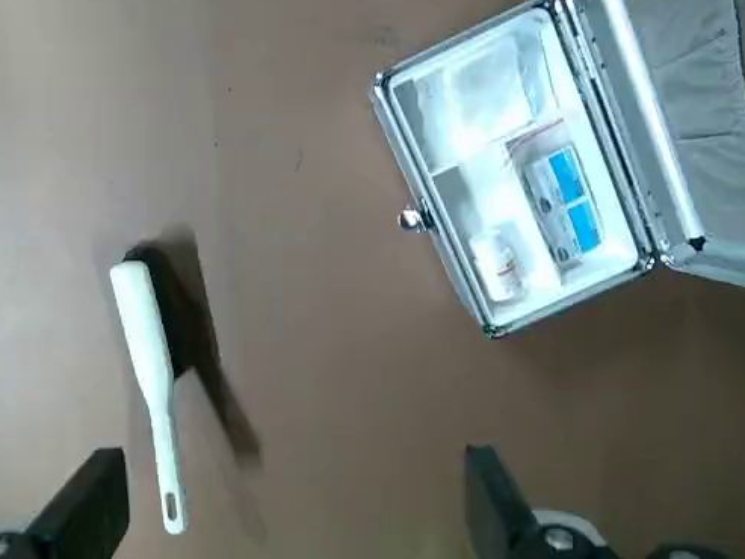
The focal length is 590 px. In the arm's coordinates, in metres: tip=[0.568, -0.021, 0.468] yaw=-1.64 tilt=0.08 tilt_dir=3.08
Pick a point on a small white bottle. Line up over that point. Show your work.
Small white bottle: at (497, 263)
Where the gripper would land: (325, 214)
Gap right in the picture ~ 0.150 m
Gap up in the picture ~ -0.030 m
Picture right, in the arm's axes = (cos(yaw), sin(yaw)) = (cos(-1.64), sin(-1.64)) = (-0.069, -0.998)
Picture up, in the arm's axes = (-sin(yaw), cos(yaw)) = (0.998, -0.069)
Move = gap right * picture right + gap up * picture up = 0.150 * (-0.069, -0.998) + (-0.030) * (0.998, -0.069) = (-0.040, -0.148) m
New position = tip + move = (0.568, -0.021) + (-0.040, -0.148) = (0.528, -0.169) m
Distance to move = sqrt((-0.040)**2 + (-0.148)**2) = 0.153 m
Lined up before moving (within 0.02 m)? 0.153 >= 0.02, so no
